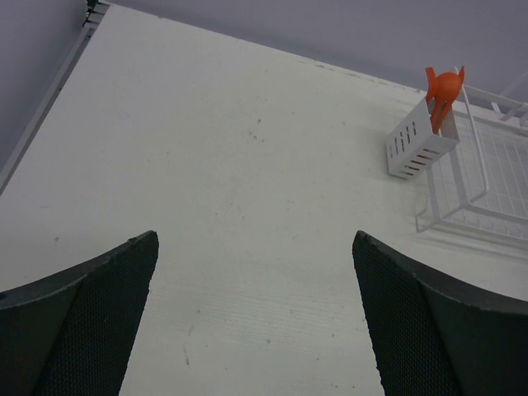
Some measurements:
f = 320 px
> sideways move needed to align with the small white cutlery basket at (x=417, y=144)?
right 23.9cm
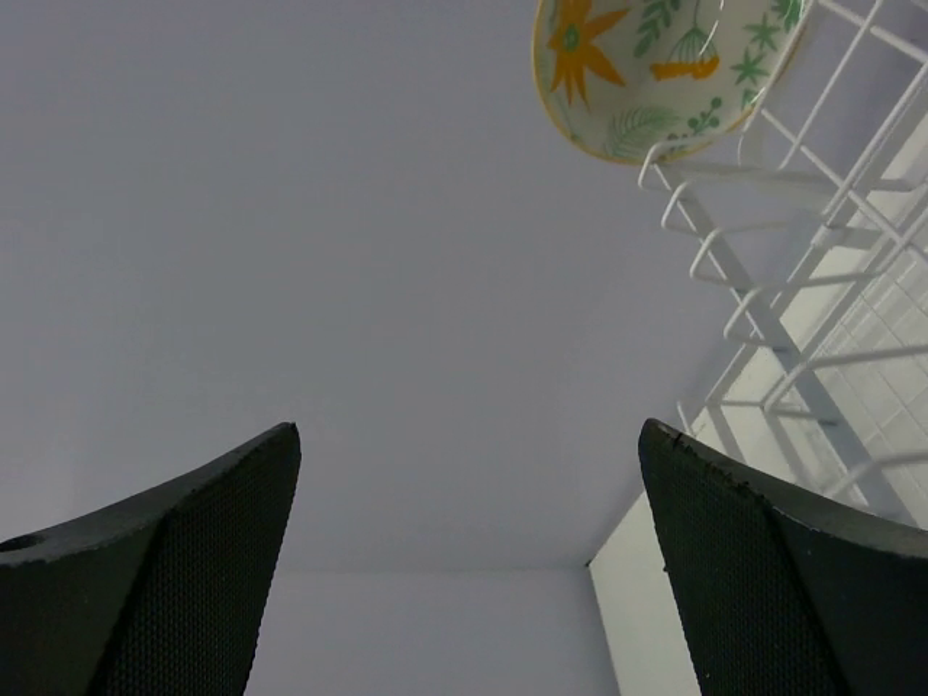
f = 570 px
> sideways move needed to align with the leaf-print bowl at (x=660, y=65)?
right 9.9cm
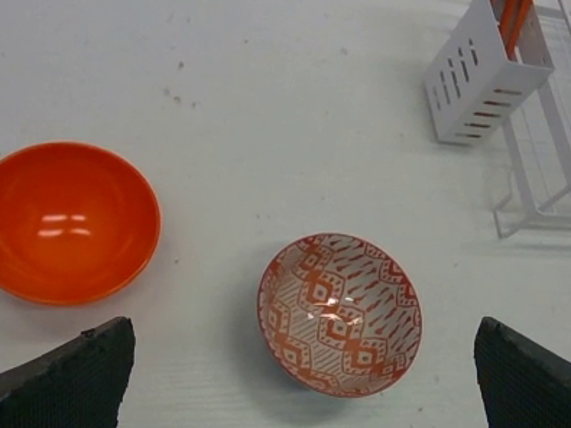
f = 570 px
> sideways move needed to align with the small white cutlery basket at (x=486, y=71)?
right 14.3cm
